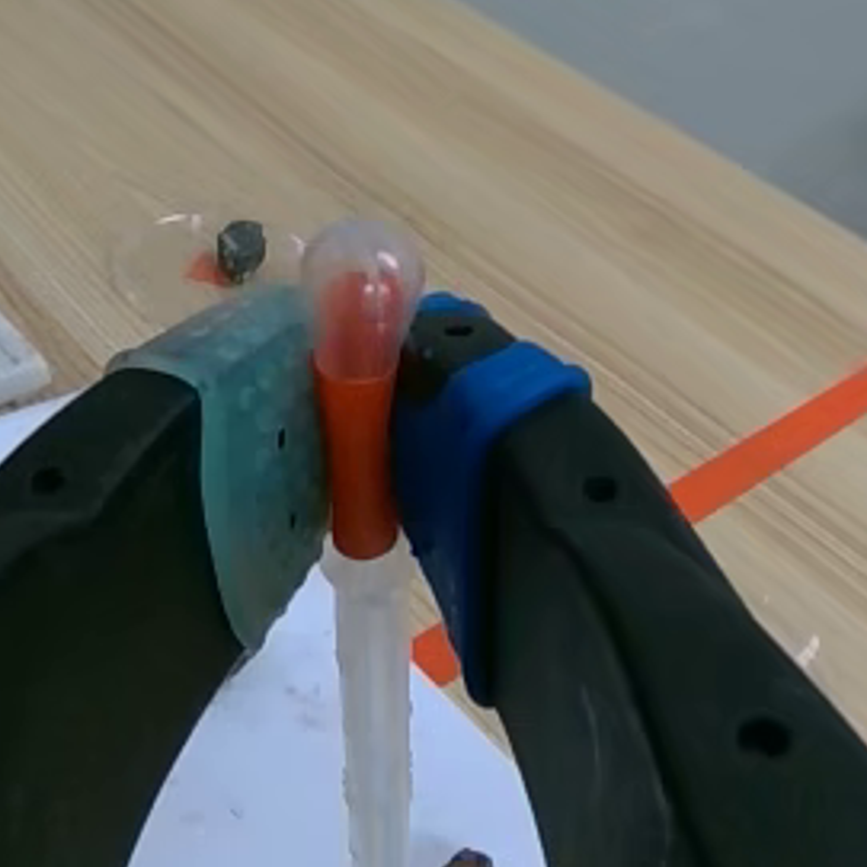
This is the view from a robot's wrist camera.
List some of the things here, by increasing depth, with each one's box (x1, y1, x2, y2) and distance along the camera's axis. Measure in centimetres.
- dark gray rock: [214, 221, 269, 285]; 53.1 cm
- clear petri dish: [112, 211, 304, 336]; 54.3 cm

